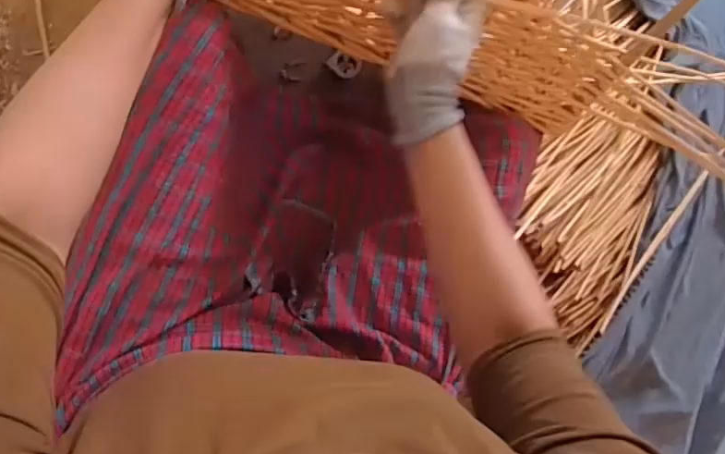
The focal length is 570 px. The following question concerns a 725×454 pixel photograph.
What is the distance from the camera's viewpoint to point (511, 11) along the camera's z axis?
21.05 inches

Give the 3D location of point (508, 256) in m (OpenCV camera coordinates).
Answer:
(0.118, 0.027, 0.452)

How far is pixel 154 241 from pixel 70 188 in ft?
0.54

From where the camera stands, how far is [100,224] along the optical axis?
18.10 inches

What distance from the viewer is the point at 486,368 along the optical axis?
427mm

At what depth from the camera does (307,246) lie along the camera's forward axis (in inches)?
25.92

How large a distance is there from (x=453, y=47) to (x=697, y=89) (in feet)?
3.17

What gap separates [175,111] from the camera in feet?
1.51

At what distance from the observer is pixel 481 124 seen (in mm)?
628

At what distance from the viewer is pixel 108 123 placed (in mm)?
333

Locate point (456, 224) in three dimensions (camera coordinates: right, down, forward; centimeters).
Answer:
(7.4, -0.1, 44.4)

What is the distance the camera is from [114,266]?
0.46 metres

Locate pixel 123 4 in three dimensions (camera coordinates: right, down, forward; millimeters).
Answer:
(-153, -138, 321)

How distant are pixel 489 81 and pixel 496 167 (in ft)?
0.31

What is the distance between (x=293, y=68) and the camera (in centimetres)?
87.6

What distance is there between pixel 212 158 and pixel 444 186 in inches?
8.16

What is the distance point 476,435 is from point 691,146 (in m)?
0.49
